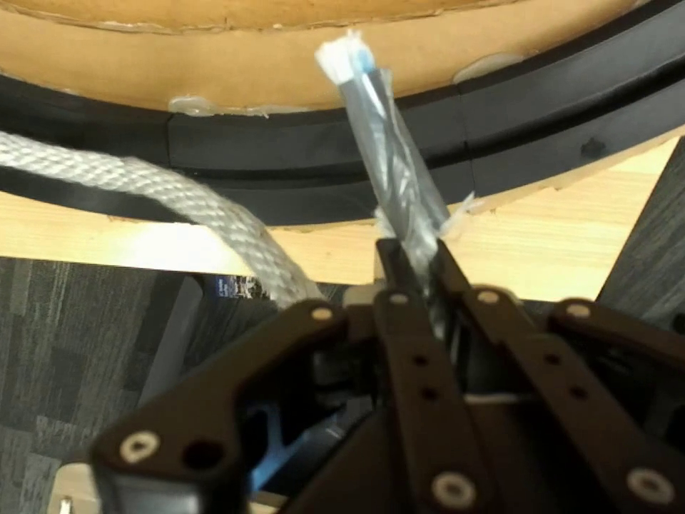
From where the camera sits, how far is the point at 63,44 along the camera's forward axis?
0.278 m

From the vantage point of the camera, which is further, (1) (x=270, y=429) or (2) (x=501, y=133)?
(2) (x=501, y=133)

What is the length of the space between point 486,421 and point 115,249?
1.275 feet

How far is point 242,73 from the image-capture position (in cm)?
28.8

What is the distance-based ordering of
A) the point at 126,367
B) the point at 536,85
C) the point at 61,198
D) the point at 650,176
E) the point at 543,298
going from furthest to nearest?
the point at 126,367
the point at 543,298
the point at 650,176
the point at 61,198
the point at 536,85

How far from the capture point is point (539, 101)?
10.93 inches

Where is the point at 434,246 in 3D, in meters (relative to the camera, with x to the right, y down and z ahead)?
(0.028, -0.003, 0.159)

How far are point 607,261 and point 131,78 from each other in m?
0.367

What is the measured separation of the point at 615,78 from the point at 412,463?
0.873 ft

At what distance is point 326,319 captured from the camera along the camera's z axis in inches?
4.65

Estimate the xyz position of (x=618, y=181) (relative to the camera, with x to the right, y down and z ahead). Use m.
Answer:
(0.197, -0.054, 0.380)

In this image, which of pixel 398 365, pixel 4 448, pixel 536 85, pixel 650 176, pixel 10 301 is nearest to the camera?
pixel 398 365

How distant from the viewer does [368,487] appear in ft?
0.251

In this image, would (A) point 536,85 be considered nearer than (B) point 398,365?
No

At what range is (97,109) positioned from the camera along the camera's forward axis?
288 mm

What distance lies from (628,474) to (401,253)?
0.096m

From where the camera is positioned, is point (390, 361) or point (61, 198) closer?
point (390, 361)

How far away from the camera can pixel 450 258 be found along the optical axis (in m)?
0.154

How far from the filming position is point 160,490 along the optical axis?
0.257ft

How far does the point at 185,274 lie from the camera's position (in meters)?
1.446

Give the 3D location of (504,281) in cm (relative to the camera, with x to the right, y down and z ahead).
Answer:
(13.2, 2.0, 43.4)

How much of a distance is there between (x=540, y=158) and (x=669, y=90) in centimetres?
6.8

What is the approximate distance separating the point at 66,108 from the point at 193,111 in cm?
6.7
